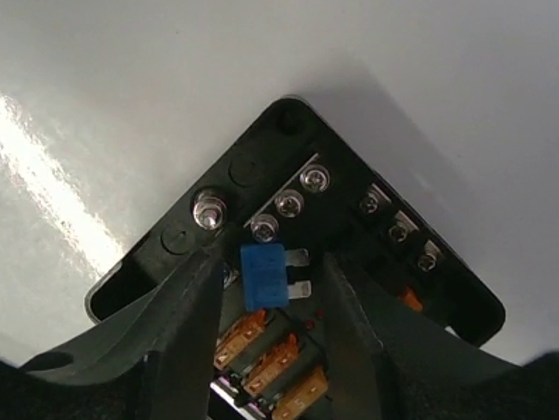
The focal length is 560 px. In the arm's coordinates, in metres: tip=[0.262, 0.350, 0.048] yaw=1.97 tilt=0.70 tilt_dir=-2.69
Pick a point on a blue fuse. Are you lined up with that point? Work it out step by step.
Blue fuse: at (264, 261)
Where the gripper would land if it went straight down: (260, 260)
Error right in the picture ≈ 0.000 m
Error up in the picture ≈ 0.000 m
Picture right, in the arm's axes = (cos(yaw), sin(yaw)) = (cos(1.97), sin(1.97)) = (-0.389, 0.921)
Picture up, in the arm's axes = (-sin(yaw), cos(yaw)) = (-0.921, -0.389)
Move = error right × picture right + error up × picture up = 0.000 × (-0.389, 0.921) + 0.000 × (-0.921, -0.389) = (0.000, 0.000) m
Goal = tip + move = (0.262, 0.350) + (0.000, 0.000) = (0.262, 0.350) m
Length of the move = √(0.000² + 0.000²) = 0.000 m
Lined up (within 0.02 m)? 0.000 < 0.02, so yes
